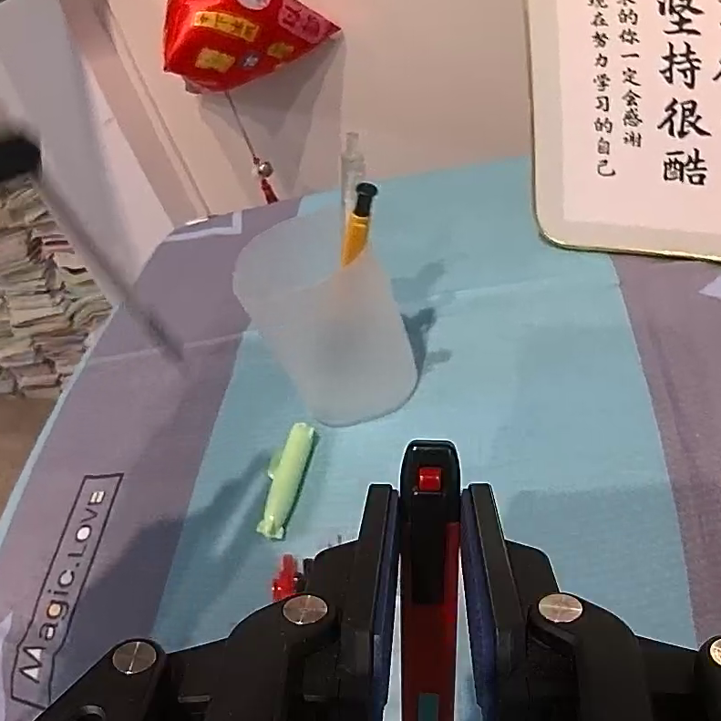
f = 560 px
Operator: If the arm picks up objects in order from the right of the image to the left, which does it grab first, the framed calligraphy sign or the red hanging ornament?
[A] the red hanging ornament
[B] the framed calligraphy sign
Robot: [B]
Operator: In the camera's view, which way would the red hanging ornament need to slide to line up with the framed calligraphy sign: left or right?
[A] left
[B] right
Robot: [B]
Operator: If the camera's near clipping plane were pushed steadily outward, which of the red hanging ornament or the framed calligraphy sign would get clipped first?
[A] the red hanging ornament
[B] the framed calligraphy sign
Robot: [B]
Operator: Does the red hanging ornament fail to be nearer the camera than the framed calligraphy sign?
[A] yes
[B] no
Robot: [A]
